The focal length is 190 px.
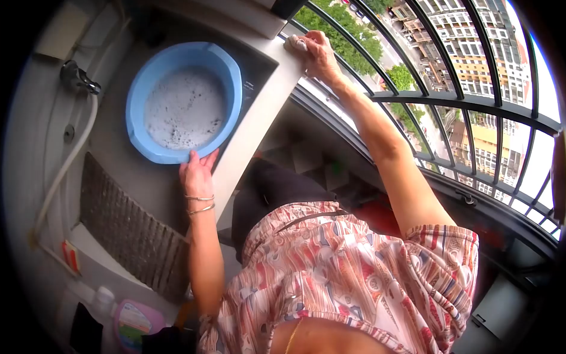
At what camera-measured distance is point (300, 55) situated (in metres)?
0.333

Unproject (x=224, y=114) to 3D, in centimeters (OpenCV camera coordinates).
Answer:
(-14.1, -15.2, 41.4)

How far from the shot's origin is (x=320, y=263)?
0.614 feet

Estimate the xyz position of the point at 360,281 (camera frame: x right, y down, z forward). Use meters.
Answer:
(0.073, 0.099, 0.143)

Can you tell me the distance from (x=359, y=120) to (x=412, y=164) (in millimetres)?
130

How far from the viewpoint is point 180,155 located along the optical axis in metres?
0.358

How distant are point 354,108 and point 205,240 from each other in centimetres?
37.4

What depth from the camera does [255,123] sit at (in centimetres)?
36.3

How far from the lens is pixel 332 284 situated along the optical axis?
0.528 feet

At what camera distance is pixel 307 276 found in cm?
18.1

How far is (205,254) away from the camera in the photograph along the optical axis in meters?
0.296

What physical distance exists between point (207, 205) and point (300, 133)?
47.06 inches

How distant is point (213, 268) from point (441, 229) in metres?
0.359

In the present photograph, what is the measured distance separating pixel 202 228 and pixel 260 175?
429 millimetres

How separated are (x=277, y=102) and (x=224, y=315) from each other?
1.270ft

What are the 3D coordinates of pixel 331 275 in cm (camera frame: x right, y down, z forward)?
(5.1, 10.2, 16.8)

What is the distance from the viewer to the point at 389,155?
0.927 feet

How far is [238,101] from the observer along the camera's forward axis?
36.6 centimetres
